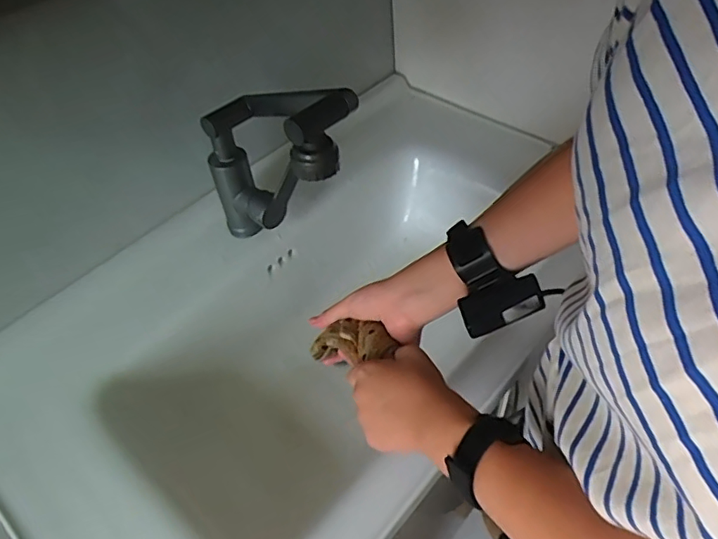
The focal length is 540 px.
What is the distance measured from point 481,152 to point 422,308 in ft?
1.523

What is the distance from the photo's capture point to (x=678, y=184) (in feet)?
0.657

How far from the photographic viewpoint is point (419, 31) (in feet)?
2.843

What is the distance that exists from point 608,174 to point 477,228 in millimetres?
238

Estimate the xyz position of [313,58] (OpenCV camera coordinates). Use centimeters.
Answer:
(-6.9, -32.2, 83.2)

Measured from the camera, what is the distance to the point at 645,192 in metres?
0.217

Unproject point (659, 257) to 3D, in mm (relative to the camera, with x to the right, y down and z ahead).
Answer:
(115, -4, 203)

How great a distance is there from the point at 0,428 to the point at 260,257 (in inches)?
13.45

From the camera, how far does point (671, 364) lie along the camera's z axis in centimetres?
18.9

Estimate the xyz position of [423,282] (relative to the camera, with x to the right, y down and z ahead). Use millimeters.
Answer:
(60, 12, 498)

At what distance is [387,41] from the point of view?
2.957ft

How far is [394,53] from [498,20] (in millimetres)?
177

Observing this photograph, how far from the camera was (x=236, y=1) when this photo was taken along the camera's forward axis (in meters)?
0.636

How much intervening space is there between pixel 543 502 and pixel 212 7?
590 mm

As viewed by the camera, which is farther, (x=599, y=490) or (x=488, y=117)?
(x=488, y=117)

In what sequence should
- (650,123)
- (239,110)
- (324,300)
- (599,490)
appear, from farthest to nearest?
(324,300), (239,110), (599,490), (650,123)

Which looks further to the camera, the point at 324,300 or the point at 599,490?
the point at 324,300

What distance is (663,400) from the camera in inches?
7.60

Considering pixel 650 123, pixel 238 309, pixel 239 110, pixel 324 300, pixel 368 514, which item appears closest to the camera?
pixel 650 123

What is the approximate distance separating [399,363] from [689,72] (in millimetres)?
323

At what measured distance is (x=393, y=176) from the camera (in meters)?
0.837

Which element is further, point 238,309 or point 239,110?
point 238,309

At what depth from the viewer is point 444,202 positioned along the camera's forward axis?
88.4cm
